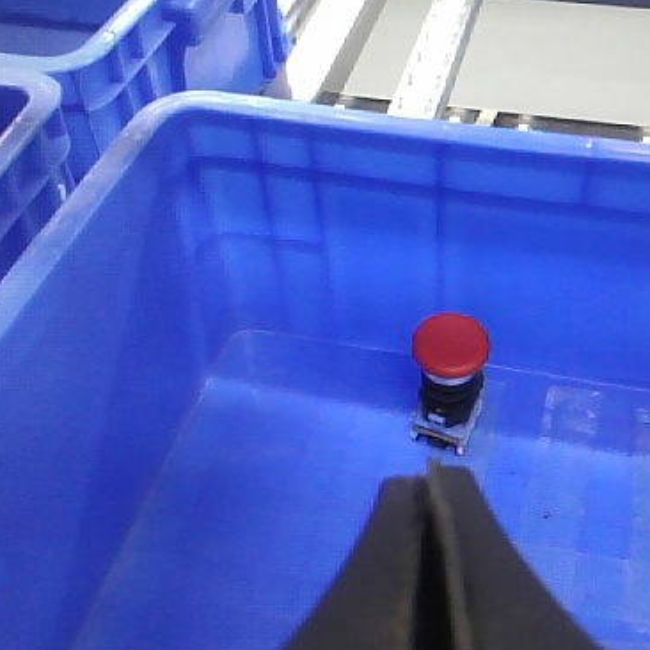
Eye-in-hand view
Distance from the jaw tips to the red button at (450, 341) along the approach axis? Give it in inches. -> 11.6 inches
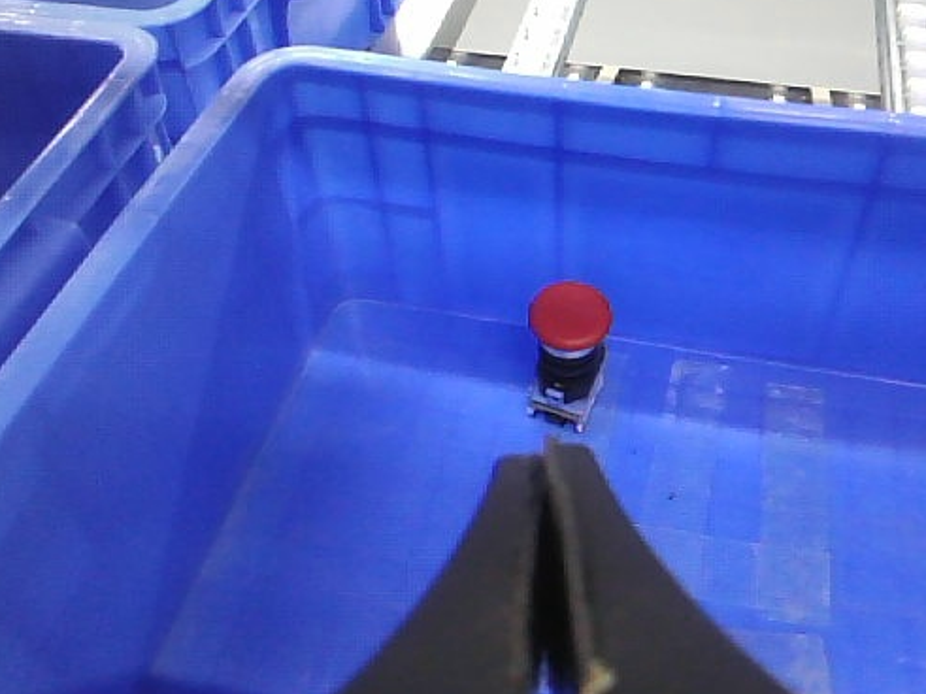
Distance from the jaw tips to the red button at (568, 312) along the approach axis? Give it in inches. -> 11.6 inches
